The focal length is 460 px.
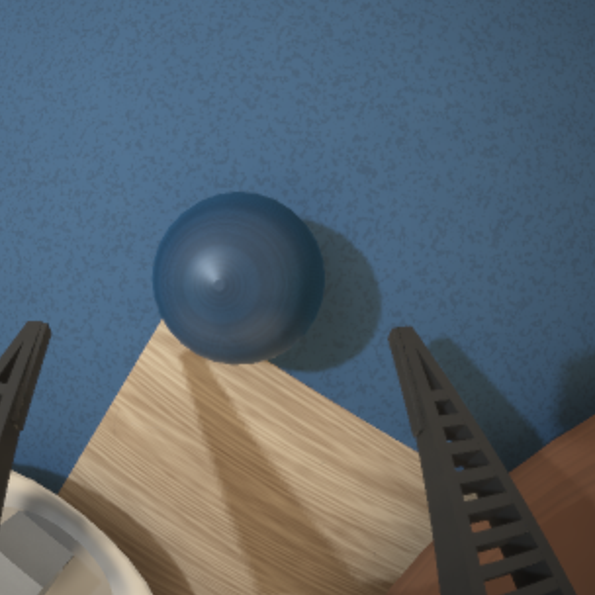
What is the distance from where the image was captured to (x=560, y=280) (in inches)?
6.73

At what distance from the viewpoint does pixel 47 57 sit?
17.3 centimetres

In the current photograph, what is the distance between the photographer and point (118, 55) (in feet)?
0.562

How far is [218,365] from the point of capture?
182 millimetres

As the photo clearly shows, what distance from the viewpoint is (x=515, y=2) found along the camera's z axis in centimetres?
15.9

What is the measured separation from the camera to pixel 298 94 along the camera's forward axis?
0.169 meters

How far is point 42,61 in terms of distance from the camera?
0.568 feet

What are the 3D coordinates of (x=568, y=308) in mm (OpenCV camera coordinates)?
(115, 8, 172)

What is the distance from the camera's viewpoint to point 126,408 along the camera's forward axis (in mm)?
187
